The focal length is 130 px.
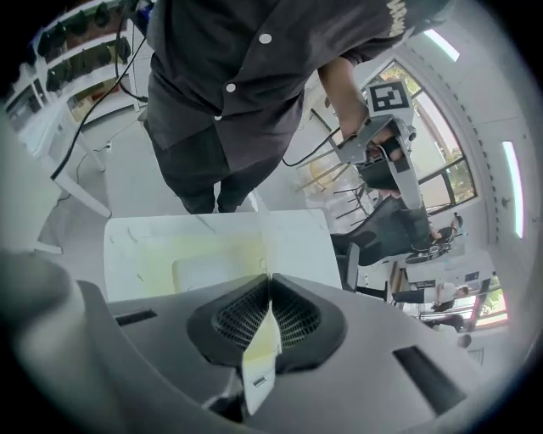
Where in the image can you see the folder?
[211,268]

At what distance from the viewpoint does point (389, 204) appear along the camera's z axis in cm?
64.6

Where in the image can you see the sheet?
[266, 246]

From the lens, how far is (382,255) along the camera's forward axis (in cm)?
80.7

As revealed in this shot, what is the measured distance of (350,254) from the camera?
60.8 cm

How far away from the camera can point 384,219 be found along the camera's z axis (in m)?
0.684

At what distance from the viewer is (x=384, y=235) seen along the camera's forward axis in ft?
2.364

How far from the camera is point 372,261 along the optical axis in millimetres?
866

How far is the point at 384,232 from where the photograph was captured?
0.713 meters
